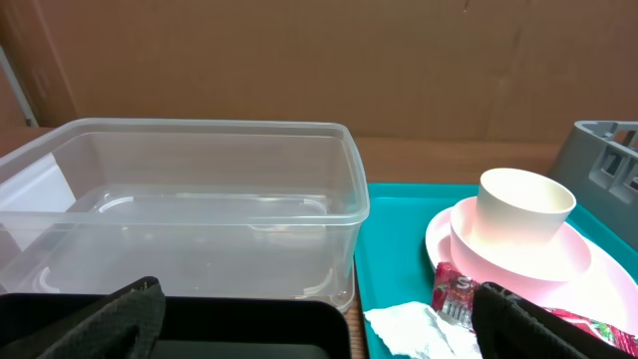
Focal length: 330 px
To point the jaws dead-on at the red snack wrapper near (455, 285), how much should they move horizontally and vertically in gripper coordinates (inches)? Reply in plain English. Shift 4.1 inches right and 4.3 inches down.
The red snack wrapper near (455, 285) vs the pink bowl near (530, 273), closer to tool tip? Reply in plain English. The closer one is the red snack wrapper.
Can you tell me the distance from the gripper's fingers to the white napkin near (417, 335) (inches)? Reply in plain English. Approximately 7.5 inches.
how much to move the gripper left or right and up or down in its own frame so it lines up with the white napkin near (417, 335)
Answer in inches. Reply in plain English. It's 3.0 inches right and 5.7 inches down in the gripper's frame.
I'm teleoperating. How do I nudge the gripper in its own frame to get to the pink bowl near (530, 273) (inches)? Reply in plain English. Measured from the fingertips in gripper coordinates, the pink bowl near (530, 273) lies 7.2 inches right, 4.8 inches down and 5.6 inches forward.
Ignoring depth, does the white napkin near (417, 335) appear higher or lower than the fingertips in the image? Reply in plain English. In the image, the white napkin near (417, 335) appears lower than the fingertips.
